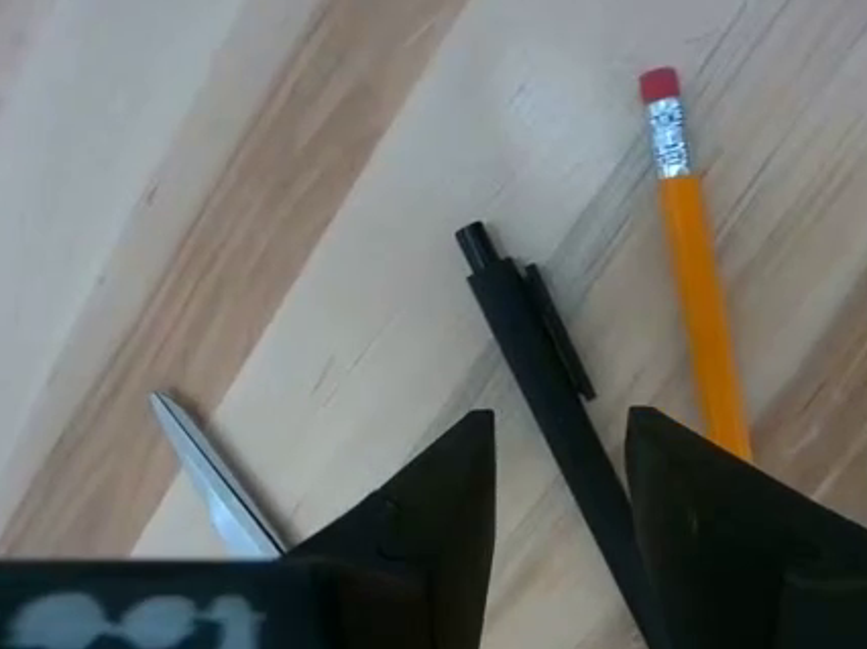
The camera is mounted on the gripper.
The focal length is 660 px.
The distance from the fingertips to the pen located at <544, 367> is 2.3 centimetres.
